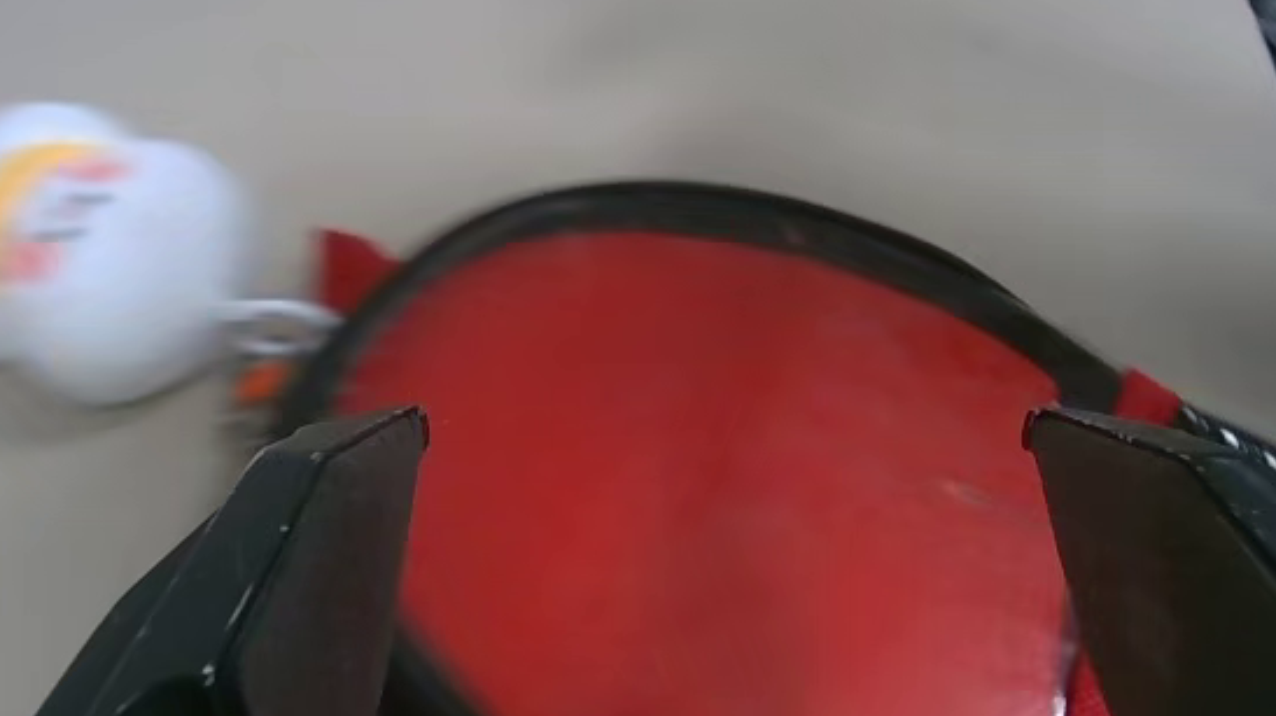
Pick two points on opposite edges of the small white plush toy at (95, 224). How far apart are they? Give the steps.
Actual size: about 5.6 cm
Edges: (43, 383), (126, 131)
Apparent size = sqrt((126 - 43)^2 + (383 - 131)^2) = 265 px
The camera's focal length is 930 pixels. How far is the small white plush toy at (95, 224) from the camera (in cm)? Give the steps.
Depth = focal length * actual size / apparent size = 930 * 5.6 / 265 = 19.7 cm
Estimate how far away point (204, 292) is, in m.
0.195
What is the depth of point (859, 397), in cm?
22.9
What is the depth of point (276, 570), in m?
0.065
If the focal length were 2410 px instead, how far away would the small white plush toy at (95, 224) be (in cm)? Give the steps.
Depth = focal length * actual size / apparent size = 2410 * 5.6 / 265 = 50.9 cm
